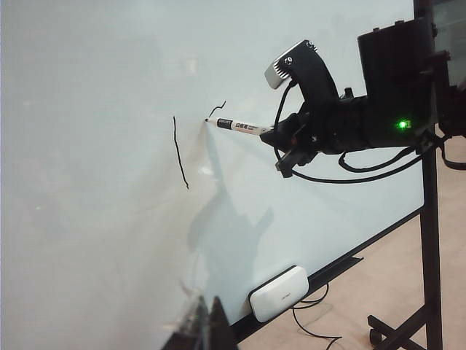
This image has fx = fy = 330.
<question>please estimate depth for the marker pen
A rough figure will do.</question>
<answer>About 48 centimeters</answer>
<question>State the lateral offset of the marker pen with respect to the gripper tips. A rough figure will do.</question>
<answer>1 centimeter to the right</answer>
